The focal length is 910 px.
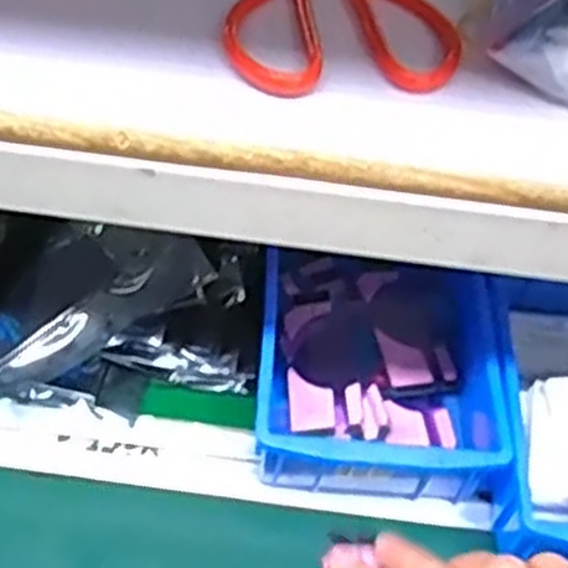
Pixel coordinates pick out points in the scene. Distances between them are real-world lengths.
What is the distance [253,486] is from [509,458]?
14.6 cm

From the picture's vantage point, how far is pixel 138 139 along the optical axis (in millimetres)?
360

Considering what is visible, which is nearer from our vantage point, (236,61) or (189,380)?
(236,61)

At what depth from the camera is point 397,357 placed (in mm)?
554

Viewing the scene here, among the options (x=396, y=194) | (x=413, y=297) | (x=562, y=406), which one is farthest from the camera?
(x=413, y=297)

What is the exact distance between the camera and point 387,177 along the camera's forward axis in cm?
36.7

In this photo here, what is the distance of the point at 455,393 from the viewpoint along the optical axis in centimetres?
55.1

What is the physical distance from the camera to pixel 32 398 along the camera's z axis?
0.535m

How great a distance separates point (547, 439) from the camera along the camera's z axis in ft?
1.663

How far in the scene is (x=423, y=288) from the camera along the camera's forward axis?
0.605 m

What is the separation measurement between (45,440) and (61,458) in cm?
1.4

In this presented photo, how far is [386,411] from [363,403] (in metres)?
0.013

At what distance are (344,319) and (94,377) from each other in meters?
0.157

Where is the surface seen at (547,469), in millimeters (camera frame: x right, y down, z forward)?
(141, 100, 501)

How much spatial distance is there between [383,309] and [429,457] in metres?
0.124

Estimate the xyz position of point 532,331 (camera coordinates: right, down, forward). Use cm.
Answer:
(15.4, 2.9, 57.5)

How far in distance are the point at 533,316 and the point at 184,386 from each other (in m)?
0.226

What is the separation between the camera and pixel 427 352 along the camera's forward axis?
22.14 inches

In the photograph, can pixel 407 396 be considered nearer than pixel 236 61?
No

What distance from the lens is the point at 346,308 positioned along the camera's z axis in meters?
0.576

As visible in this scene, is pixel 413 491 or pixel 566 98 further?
pixel 413 491

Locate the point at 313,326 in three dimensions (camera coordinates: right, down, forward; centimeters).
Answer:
(1.8, 2.7, 57.4)

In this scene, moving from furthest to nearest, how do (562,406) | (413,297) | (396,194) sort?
(413,297)
(562,406)
(396,194)
